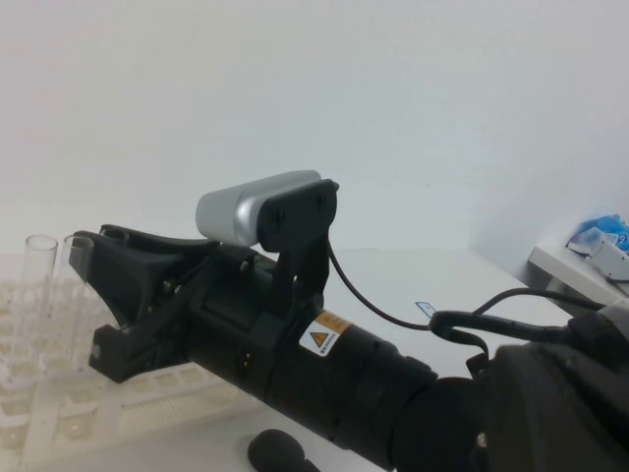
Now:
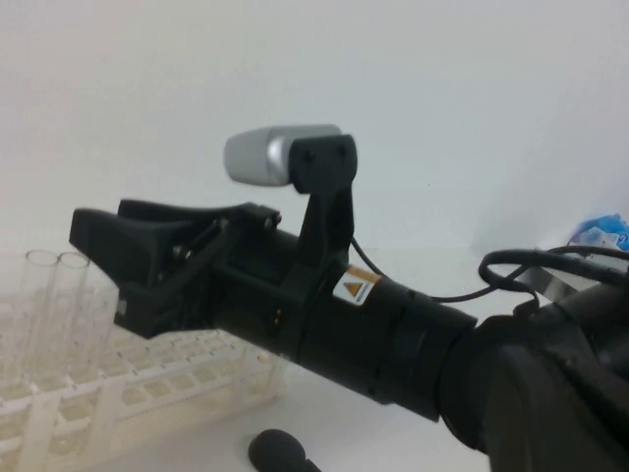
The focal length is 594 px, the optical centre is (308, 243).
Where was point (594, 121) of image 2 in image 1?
[593, 121]
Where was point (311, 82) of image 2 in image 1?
[310, 82]
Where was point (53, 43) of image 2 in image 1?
[53, 45]
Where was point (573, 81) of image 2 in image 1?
[572, 81]
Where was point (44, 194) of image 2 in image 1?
[44, 195]
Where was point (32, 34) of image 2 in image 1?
[32, 36]
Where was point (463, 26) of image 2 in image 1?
[462, 26]
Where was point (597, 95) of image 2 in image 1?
[596, 96]
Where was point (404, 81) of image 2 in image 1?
[403, 81]
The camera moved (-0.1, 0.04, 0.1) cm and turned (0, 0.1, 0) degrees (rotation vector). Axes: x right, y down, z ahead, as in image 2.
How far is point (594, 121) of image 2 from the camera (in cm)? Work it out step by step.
In image 1: (593, 121)
Lens distortion: small
Without the rotation = (593, 121) rotated by (0, -0.1, 0) degrees = (592, 121)
Parallax in x = 592 - 594 = -2 px, too small to triangulate
Depth by eye ≈ 78.8 cm
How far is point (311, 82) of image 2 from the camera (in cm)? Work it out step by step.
In image 1: (310, 82)
Lens distortion: small
Without the rotation = (310, 82) rotated by (0, -0.1, 0) degrees = (309, 82)
Parallax in x = 309 - 311 = -2 px, too small to triangulate
Depth by eye ≈ 55.9 cm
